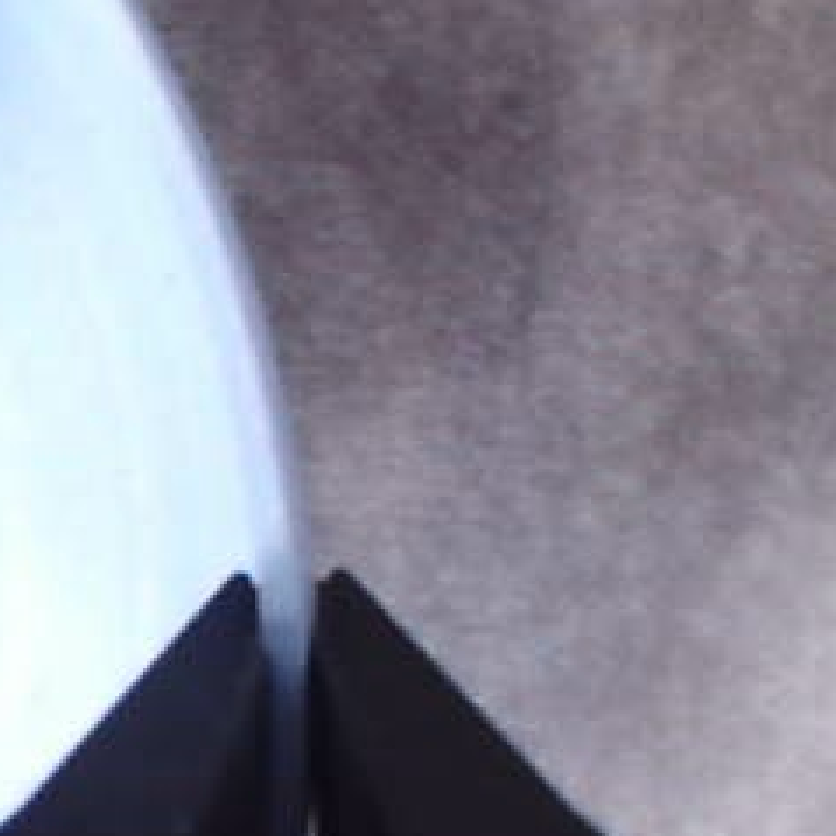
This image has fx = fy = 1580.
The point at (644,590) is 0 cm above the work surface.
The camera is 18 cm above the work surface.
